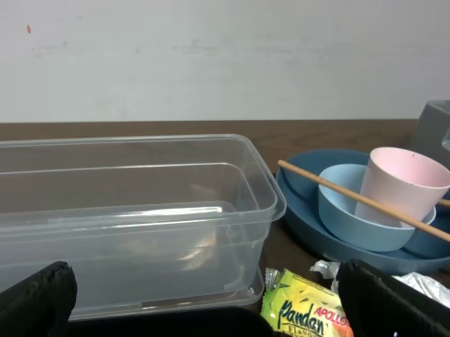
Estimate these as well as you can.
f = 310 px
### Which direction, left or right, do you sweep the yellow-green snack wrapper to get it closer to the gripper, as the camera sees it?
left

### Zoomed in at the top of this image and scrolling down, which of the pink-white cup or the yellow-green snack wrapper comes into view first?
the pink-white cup

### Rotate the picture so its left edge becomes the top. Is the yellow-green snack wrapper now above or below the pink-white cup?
above

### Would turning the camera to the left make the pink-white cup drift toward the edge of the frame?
yes

